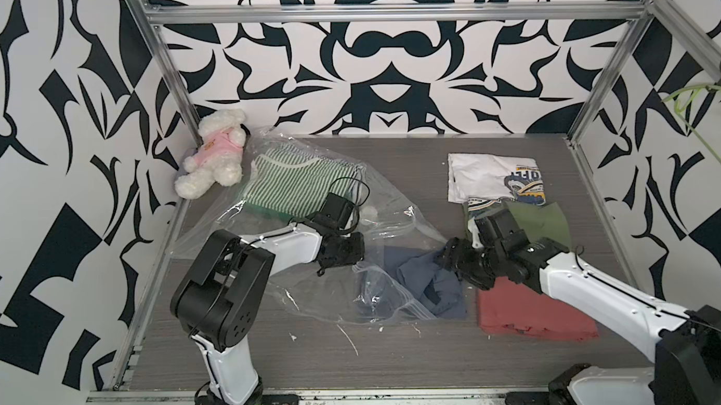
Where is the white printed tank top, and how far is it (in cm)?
(470, 176), 111.0 cm
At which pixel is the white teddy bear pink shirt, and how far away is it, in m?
(219, 158), 1.044 m
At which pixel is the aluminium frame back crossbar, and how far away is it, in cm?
(394, 12), 97.6 cm
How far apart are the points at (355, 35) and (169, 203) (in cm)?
67.7
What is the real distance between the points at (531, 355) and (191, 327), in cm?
68.0
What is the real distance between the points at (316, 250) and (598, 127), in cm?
94.7
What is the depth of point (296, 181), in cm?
106.9
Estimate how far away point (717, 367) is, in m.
0.451
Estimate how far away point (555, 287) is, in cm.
58.0
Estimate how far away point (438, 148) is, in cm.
126.2
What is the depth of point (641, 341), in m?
0.470
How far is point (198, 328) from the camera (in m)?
0.485
